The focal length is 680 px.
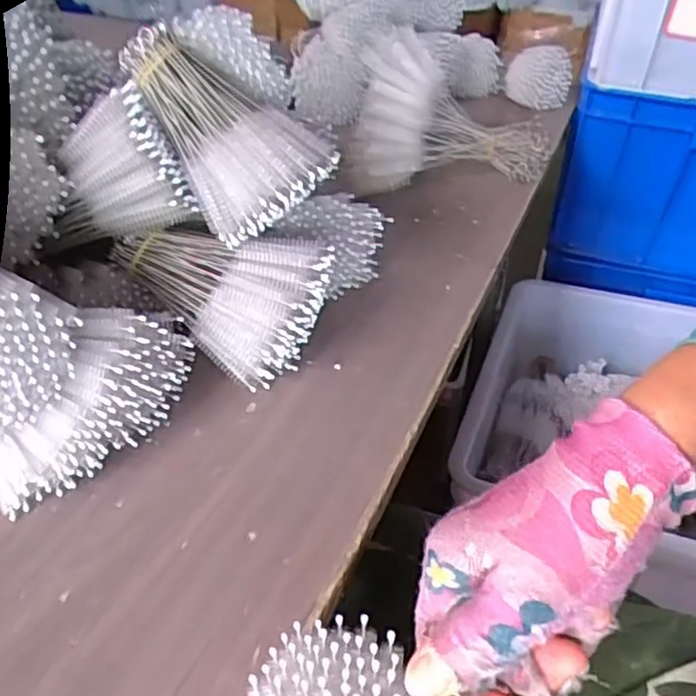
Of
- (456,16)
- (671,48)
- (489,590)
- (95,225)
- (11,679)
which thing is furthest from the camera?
(456,16)

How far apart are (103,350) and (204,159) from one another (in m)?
0.142

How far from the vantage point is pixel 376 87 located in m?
0.650

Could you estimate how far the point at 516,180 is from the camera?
0.730m

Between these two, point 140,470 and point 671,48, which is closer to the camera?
point 140,470

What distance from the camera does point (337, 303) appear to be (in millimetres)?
532

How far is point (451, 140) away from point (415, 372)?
1.106ft

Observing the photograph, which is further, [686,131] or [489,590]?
[686,131]

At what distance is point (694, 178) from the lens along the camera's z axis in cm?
89.8

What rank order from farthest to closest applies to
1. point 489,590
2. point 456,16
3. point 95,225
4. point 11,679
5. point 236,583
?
1. point 456,16
2. point 95,225
3. point 236,583
4. point 11,679
5. point 489,590

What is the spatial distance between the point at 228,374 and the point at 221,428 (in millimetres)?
37

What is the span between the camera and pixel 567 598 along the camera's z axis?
0.758ft

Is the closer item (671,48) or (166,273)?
(166,273)

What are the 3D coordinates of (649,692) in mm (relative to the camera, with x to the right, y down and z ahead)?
(157, 180, 357)

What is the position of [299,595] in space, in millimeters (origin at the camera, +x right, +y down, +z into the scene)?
(-23, 119, 328)

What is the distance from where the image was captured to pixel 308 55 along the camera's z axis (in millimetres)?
855

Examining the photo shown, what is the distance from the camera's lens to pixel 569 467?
9.75 inches

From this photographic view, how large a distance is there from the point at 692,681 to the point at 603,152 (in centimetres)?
73.2

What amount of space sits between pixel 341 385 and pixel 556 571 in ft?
0.803

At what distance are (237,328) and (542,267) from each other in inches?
29.95

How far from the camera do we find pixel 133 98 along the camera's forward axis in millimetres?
433

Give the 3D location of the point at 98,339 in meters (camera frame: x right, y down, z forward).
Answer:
(-0.134, -0.004, 0.368)

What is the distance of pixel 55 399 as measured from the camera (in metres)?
0.356
